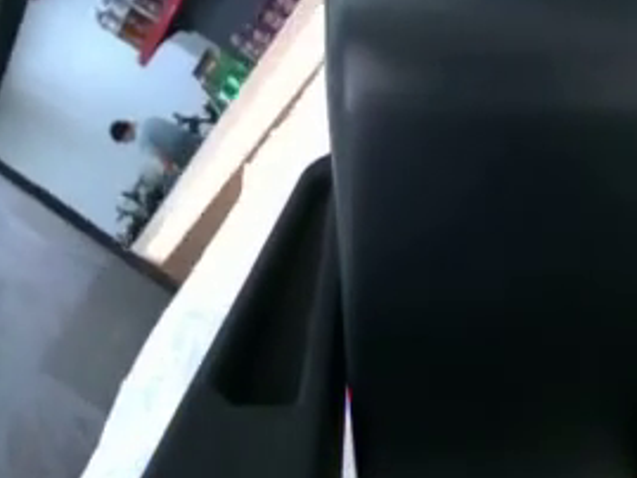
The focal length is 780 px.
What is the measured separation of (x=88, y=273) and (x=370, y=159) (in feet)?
2.157

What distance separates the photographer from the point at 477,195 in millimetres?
65

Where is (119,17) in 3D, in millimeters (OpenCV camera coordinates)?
(-510, -581, 2097)

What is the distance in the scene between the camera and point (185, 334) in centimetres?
41.2

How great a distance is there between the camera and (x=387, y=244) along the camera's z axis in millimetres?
70

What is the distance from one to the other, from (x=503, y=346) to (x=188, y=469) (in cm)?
3.2

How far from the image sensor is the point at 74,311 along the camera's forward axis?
71.9 centimetres

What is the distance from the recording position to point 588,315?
0.073 meters

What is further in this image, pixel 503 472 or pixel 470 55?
pixel 503 472

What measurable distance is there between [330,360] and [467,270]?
2.5cm

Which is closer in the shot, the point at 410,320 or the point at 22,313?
the point at 410,320

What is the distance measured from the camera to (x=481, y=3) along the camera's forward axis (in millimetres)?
58

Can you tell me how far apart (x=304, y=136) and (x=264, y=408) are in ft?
1.138

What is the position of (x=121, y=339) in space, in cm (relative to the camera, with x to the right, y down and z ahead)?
(-17.0, 8.8, 72.5)

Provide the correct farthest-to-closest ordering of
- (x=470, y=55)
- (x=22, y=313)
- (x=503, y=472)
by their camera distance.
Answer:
(x=22, y=313) → (x=503, y=472) → (x=470, y=55)

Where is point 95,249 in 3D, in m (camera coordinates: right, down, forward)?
(-0.182, 0.008, 0.683)

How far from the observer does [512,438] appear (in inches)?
3.39

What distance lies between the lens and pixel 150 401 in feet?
1.312

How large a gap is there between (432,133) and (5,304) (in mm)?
722

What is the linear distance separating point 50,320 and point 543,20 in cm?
72.6

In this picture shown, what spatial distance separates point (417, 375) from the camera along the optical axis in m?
0.081

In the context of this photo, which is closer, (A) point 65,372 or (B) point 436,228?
(B) point 436,228

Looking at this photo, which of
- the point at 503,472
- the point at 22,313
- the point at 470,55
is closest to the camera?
the point at 470,55
